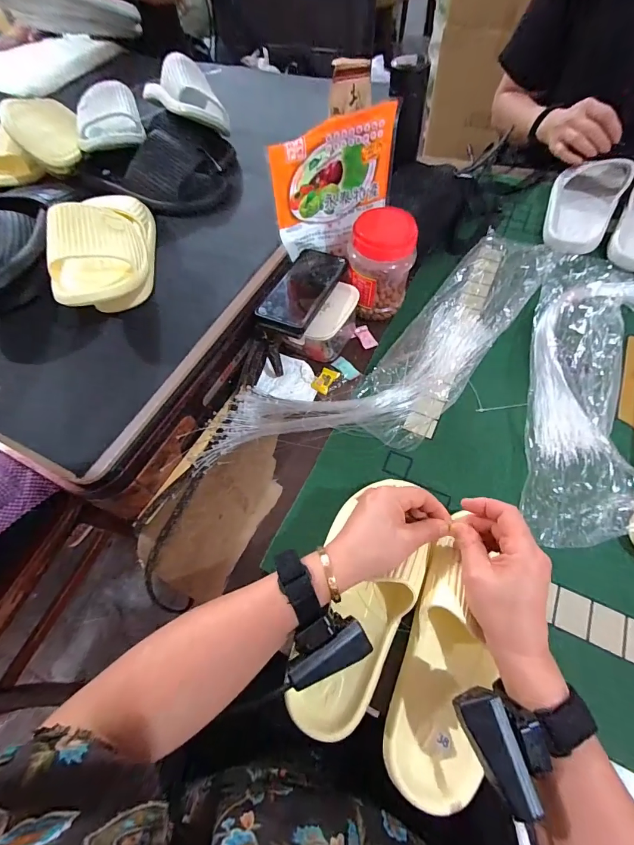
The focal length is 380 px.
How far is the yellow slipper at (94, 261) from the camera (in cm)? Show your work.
Edges: (102, 195), (102, 313)
Real size parallel to the image plane ≈ 15.3 cm
Size in the image = 313 − 195 = 118 px
Depth = focal length × real size / size in the image = 380 × 15.3 / 118 = 49.3 cm
